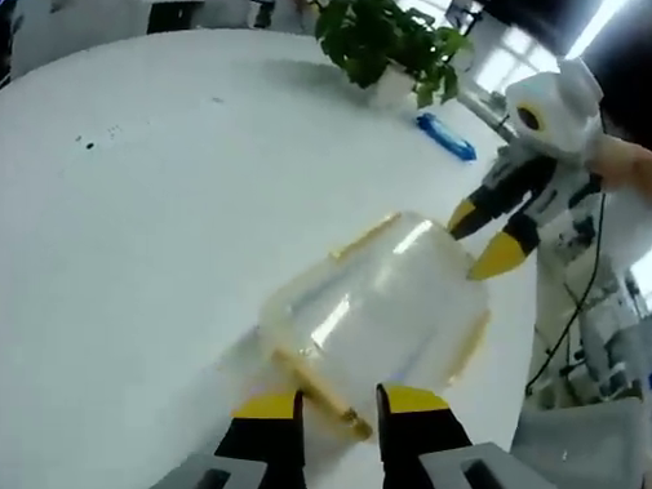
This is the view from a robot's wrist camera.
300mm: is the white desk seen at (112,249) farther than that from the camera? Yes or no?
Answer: No.
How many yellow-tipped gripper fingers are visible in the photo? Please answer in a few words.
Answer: Four fingers
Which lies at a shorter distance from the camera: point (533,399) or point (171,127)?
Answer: Point (171,127).
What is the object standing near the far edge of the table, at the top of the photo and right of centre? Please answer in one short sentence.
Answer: It is a leafy green potted plant.
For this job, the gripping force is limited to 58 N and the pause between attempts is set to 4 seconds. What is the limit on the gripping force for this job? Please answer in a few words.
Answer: 58 N
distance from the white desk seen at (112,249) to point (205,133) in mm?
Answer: Around 193mm.
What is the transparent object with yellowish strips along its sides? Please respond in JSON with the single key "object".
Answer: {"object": "clear plastic container"}
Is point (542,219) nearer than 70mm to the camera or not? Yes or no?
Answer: No.
